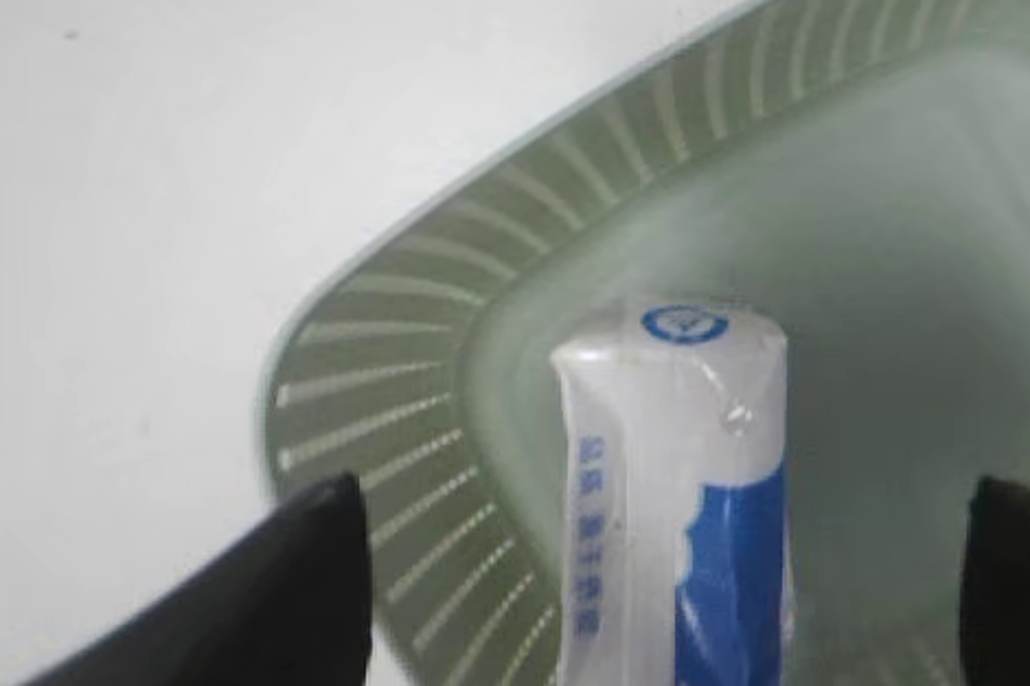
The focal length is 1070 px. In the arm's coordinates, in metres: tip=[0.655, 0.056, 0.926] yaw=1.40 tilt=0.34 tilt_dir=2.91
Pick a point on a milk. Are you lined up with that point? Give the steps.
Milk: at (671, 524)
Spot straight below the gripper: (654, 472)
Gap right in the picture ~ 0.003 m
Gap up in the picture ~ -0.008 m
Picture right, in the arm's axes = (cos(yaw), sin(yaw)) = (cos(1.40), sin(1.40)) = (0.170, 0.985)
Picture up, in the arm's axes = (-sin(yaw), cos(yaw)) = (-0.985, 0.170)
Move = gap right * picture right + gap up * picture up = 0.003 * (0.170, 0.985) + (-0.008) * (-0.985, 0.170) = (0.008, 0.002) m
Goal = tip + move = (0.655, 0.056) + (0.008, 0.002) = (0.663, 0.058) m
Length of the move = sqrt(0.008**2 + 0.002**2) = 0.008 m
Lined up (within 0.02 m)? 0.008 < 0.02, so yes
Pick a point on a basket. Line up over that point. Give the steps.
Basket: at (993, 42)
Spot straight below the gripper: (654, 472)
Gap right in the picture ~ 0.085 m
Gap up in the picture ~ 0.088 m
Picture right, in the arm's axes = (cos(yaw), sin(yaw)) = (cos(1.40), sin(1.40)) = (0.170, 0.985)
Picture up, in the arm's axes = (-sin(yaw), cos(yaw)) = (-0.985, 0.170)
Move = gap right * picture right + gap up * picture up = 0.085 * (0.170, 0.985) + 0.088 * (-0.985, 0.170) = (-0.072, 0.099) m
Goal = tip + move = (0.655, 0.056) + (-0.072, 0.099) = (0.583, 0.155) m
Length of the move = sqrt((-0.072)**2 + 0.099**2) = 0.122 m
Lined up to begin with (within 0.02 m)? 0.122 >= 0.02, so no
